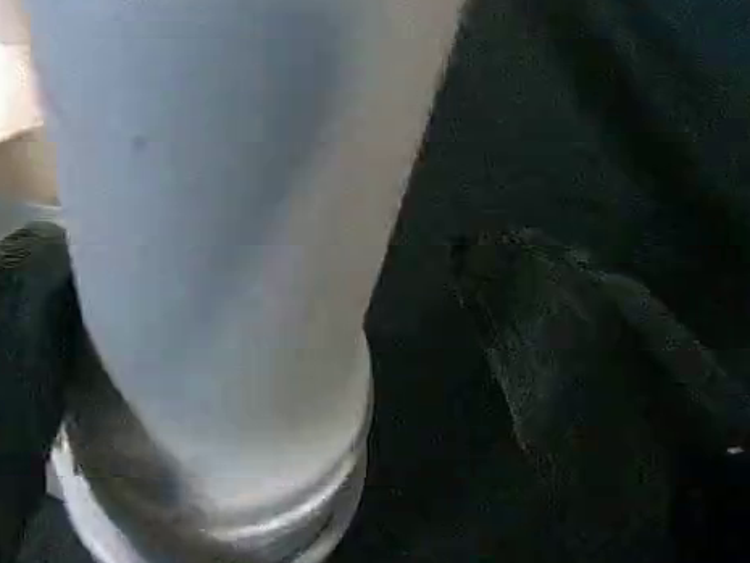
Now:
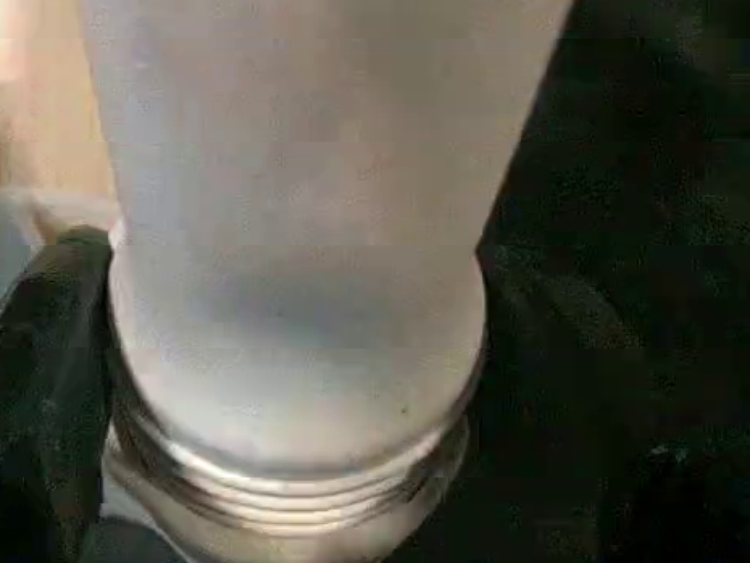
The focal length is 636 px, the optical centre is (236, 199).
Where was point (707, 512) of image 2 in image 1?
out of view
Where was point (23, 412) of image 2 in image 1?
on the gripper
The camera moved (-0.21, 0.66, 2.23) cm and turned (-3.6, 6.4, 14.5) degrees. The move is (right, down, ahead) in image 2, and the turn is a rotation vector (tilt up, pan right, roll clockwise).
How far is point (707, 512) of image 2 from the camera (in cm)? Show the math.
Match in image 1: out of view, so can't triangulate
Depth ~ 5.6 cm
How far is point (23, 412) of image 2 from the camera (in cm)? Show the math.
Match in image 1: it moves with the camera, so can't triangulate
Depth ~ 6.2 cm
